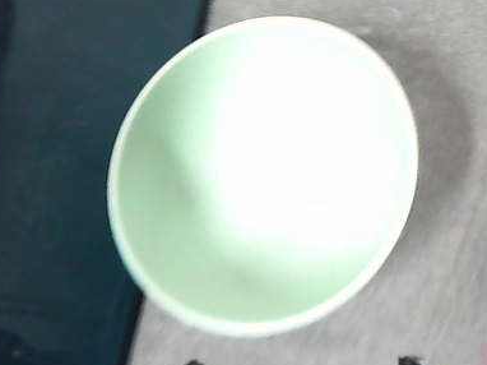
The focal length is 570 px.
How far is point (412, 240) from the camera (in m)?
0.275
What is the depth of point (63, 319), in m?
0.311
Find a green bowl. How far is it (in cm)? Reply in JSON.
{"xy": [263, 170], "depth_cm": 30.6}
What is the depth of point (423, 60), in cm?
29.1
